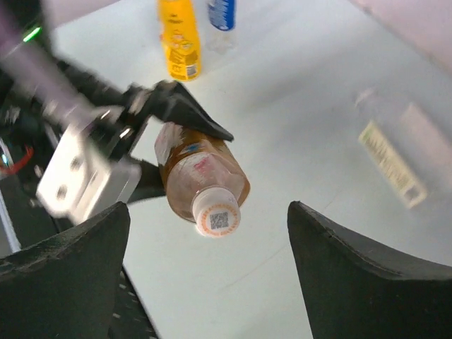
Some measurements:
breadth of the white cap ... 3.0 cm
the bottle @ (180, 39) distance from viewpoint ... 50.2 cm
